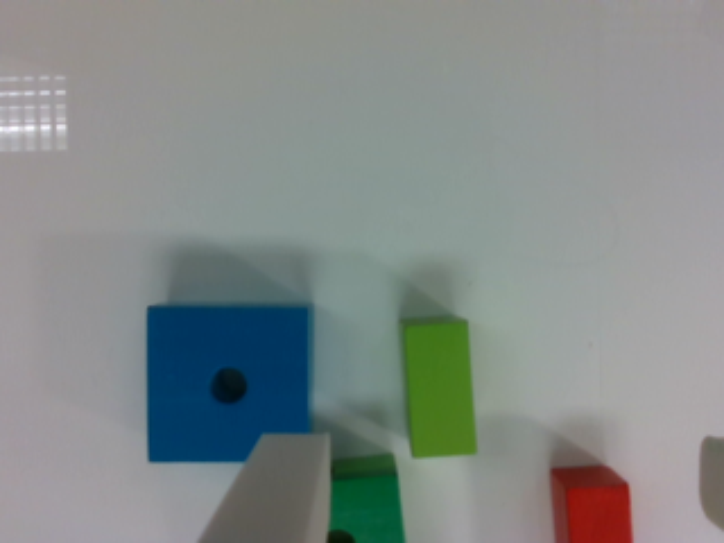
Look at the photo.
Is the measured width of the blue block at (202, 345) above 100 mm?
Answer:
no
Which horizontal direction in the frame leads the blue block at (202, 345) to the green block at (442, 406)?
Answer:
right
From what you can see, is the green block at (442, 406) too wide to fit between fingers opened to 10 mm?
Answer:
yes
